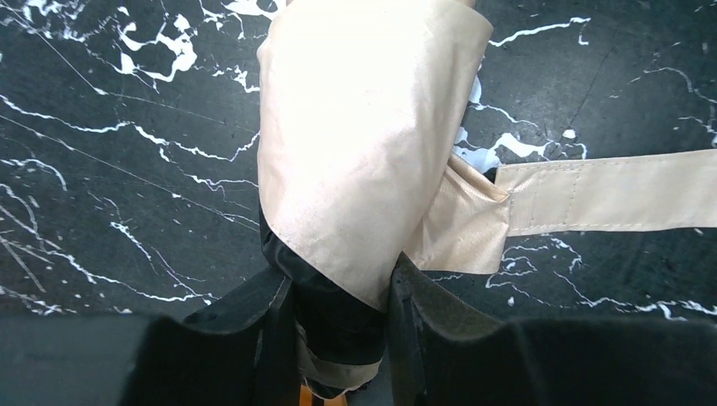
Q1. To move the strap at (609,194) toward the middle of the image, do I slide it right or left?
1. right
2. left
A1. 2. left

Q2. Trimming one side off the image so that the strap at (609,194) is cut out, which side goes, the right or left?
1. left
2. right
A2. 2. right

